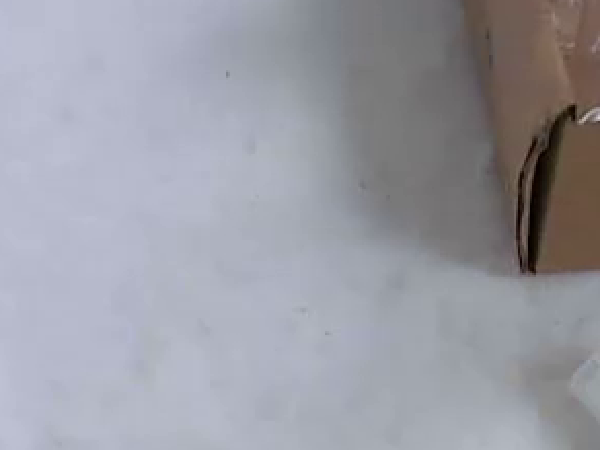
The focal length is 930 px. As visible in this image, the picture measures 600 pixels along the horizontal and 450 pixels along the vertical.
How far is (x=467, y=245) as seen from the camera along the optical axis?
0.20 m

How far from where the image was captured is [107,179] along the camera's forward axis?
21.9 cm

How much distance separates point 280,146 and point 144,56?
46 mm

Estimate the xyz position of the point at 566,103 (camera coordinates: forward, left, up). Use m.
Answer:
(0.146, -0.041, 0.019)

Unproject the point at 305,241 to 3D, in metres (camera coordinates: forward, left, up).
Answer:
(0.204, -0.001, -0.004)

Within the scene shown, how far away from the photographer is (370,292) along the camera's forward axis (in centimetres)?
19.4

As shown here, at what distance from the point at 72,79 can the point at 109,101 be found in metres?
0.01

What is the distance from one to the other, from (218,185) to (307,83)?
0.04 meters

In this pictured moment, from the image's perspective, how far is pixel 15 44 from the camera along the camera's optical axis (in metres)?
0.25

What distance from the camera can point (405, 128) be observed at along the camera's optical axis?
0.22 metres

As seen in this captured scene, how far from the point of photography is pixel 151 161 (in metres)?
0.22

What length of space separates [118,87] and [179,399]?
8.6 cm

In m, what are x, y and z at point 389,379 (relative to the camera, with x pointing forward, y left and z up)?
(0.183, -0.018, -0.031)

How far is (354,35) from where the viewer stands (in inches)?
9.25

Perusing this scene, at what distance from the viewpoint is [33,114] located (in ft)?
0.76

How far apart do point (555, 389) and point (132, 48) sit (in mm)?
135

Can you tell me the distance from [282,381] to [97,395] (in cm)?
3.8

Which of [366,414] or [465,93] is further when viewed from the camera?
[465,93]

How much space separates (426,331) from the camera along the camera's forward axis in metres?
0.19

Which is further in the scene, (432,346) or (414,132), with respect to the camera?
(414,132)

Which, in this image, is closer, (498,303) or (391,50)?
(498,303)
